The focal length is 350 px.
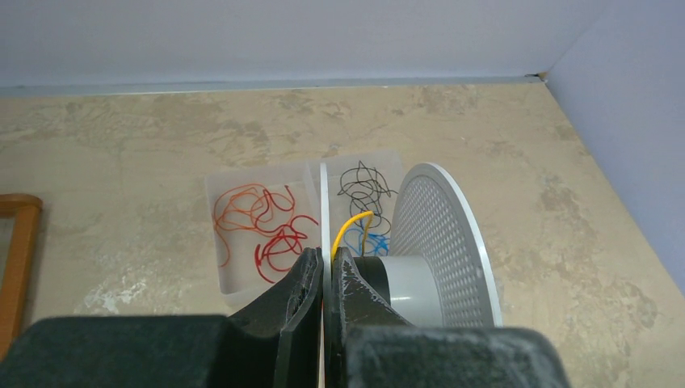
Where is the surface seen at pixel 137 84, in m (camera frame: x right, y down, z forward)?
(-0.361, -0.194, 0.591)

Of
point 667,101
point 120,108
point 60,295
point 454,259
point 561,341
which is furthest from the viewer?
point 667,101

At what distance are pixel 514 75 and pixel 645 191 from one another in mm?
367

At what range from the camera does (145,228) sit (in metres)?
0.476

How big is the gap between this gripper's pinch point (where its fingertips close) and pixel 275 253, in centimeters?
34.9

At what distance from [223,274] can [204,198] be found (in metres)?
0.123

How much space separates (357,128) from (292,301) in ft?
1.871

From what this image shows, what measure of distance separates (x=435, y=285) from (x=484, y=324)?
1.94 inches

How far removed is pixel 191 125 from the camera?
1.872 ft

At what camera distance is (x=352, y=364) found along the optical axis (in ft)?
0.104

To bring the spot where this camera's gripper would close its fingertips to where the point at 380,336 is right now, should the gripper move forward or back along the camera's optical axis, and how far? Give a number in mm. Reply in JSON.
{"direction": "back", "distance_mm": 115}

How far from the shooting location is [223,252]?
0.474 m

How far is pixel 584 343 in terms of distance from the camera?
518 mm

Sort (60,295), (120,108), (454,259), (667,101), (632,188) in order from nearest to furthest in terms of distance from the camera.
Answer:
(454,259)
(60,295)
(120,108)
(667,101)
(632,188)

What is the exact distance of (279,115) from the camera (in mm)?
616

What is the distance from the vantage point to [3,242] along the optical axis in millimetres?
430

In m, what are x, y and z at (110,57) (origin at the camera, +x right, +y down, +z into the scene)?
(-0.384, -0.226, 0.556)

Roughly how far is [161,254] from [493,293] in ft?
1.484

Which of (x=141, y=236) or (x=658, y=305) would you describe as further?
(x=658, y=305)

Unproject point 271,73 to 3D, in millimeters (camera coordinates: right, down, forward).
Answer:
(-144, -235, 656)

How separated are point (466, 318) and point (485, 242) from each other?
0.455 metres

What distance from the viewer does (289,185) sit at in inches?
21.31

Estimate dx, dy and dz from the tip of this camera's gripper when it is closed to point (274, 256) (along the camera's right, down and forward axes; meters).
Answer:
(-0.095, 0.058, 0.336)

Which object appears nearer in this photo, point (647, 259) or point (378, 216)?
point (378, 216)

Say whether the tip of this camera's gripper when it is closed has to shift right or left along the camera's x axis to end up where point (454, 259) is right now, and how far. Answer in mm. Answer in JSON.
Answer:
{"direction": "right", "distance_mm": 58}

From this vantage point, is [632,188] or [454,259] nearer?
[454,259]

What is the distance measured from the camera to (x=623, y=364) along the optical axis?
1.682 ft
